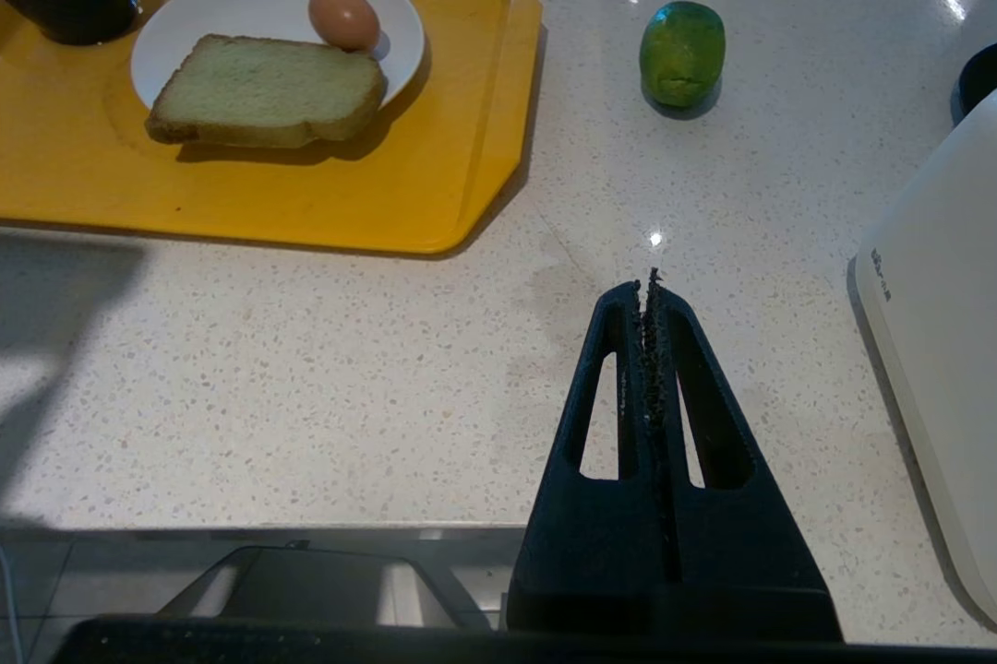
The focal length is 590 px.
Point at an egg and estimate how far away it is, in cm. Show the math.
Pixel: (336, 26)
Edge pixels: (312, 25), (378, 25)
Size in the image = 378 − 312 = 66 px
True size ≈ 4.8 cm
Distance from the camera = focal length × true size / size in the image = 590 × 4.8 / 66 = 42.9 cm
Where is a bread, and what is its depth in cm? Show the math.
Pixel: (258, 93)
Edge pixels: (164, 87), (381, 96)
Size in the image = √((381 − 164)² + (96 − 87)²) = 217 px
True size ≈ 14.0 cm
Distance from the camera = focal length × true size / size in the image = 590 × 14.0 / 217 = 38.1 cm
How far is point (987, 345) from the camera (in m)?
0.268
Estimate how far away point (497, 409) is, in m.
0.336
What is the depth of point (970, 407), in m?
0.280
